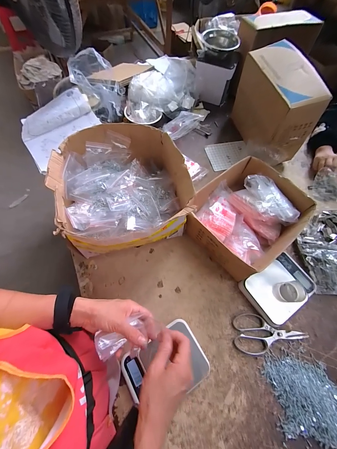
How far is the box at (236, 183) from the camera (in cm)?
59.6
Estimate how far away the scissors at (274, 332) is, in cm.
51.2
